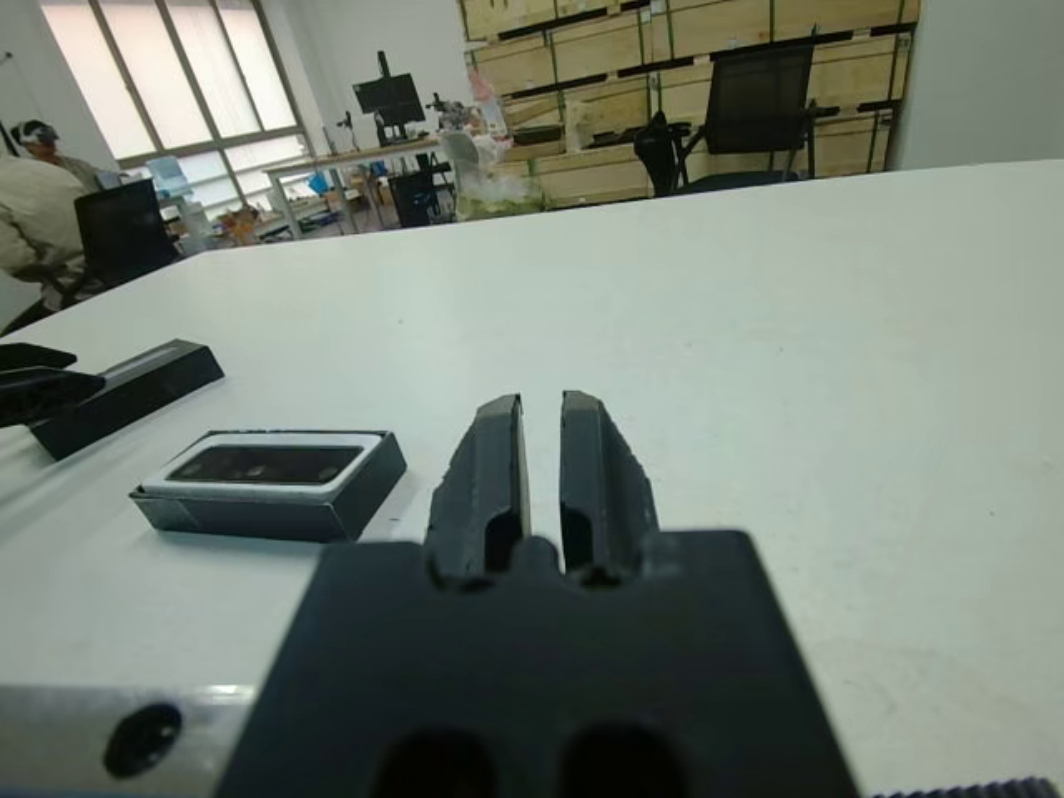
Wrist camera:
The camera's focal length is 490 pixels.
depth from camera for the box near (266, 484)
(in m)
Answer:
around 0.197 m
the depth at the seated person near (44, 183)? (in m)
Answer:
around 1.838 m
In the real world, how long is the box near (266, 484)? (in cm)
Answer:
around 11.2 cm
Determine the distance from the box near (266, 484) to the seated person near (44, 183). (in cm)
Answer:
around 265.9 cm
